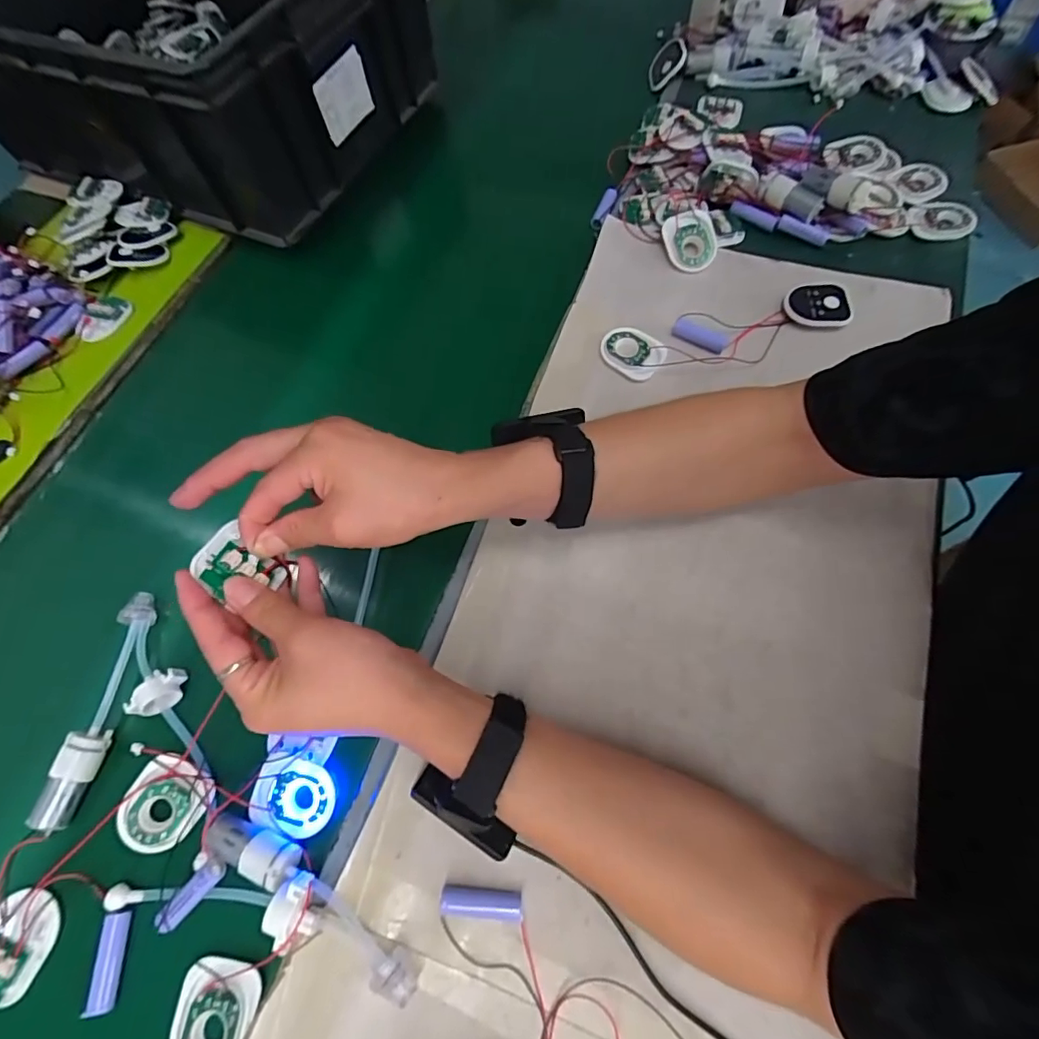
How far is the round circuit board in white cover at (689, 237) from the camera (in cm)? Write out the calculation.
Opposite edges: (681, 212), (700, 272)
Real size ~ 6.2 cm
Size in the image = sqrt((700 - 681)**2 + (272 - 212)**2) = 63 px
Focal length ~ 530 px
Distance from the camera = focal length * real size / size in the image = 530 * 6.2 / 63 = 52.2 cm
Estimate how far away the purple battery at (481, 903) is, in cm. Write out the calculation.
Opposite edges: (440, 899), (522, 907)
Real size ~ 5.0 cm
Size in the image = sqrt((522 - 440)**2 + (907 - 899)**2) = 82 px
Distance from the camera = focal length * real size / size in the image = 530 * 5.0 / 82 = 32.3 cm
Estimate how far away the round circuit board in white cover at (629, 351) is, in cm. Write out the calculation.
Opposite edges: (602, 338), (659, 368)
Real size ~ 5.9 cm
Size in the image = sqrt((659 - 602)**2 + (368 - 338)**2) = 64 px
Distance from the camera = focal length * real size / size in the image = 530 * 5.9 / 64 = 48.9 cm
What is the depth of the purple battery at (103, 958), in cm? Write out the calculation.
Opposite edges: (121, 910), (96, 1017)
Real size ~ 6.8 cm
Size in the image = sqrt((121 - 96)**2 + (1017 - 910)**2) = 110 px
Distance from the camera = focal length * real size / size in the image = 530 * 6.8 / 110 = 32.8 cm
